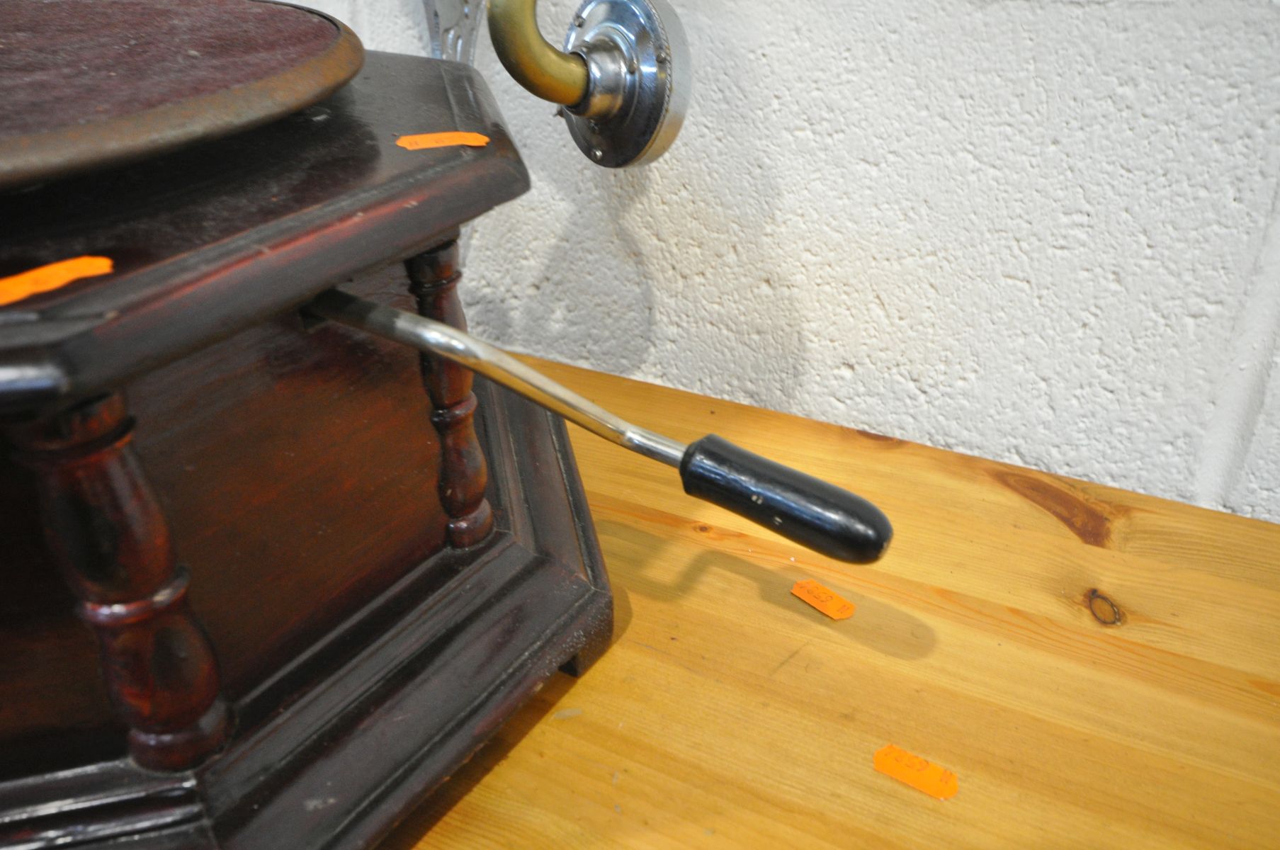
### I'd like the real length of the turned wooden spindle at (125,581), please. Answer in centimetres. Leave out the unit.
12

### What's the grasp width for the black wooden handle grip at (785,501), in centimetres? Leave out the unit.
2

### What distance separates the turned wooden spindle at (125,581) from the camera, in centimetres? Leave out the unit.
46

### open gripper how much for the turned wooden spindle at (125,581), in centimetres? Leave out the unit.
3

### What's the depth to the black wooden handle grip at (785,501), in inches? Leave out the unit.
19

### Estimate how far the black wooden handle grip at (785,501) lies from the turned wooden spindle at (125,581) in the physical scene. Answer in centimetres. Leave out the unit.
22

